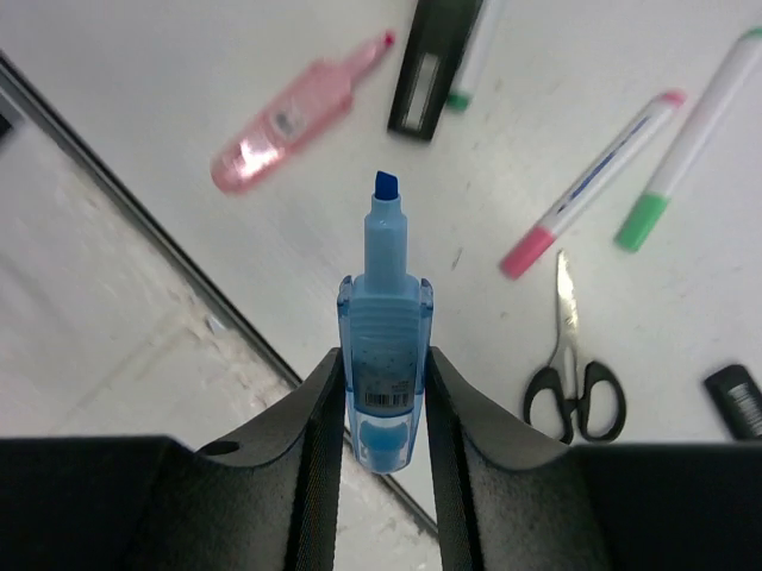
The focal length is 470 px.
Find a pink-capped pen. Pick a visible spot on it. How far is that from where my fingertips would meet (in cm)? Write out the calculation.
Where the fingertips would meet: at (385, 349), depth ≈ 14.9 cm
Pink-capped pen: at (318, 95), depth ≈ 23.4 cm
Forward = object depth − fingertip depth = 23.4 − 14.9 = 8.5 cm
Right of the fingertips ≈ -3.5 cm
Down from the fingertips ≈ -11.7 cm
Distance = √(forward² + right² + down²) = √(8.5² + (-3.5)² + (-11.7)²) = 14.9 cm
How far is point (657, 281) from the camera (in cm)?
25.9
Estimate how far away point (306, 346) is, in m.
0.27
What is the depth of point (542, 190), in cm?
25.1
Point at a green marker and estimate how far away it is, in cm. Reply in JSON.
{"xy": [742, 60], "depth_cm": 23.2}
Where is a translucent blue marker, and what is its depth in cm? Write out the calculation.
Position in the image: (387, 306)
Edge pixels: (339, 322), (430, 322)
Size in pixels = 430 − 339 = 91 px
Actual size ≈ 2.3 cm
Depth = focal length × actual size / size in pixels = 470 × 2.3 / 91 = 11.9 cm
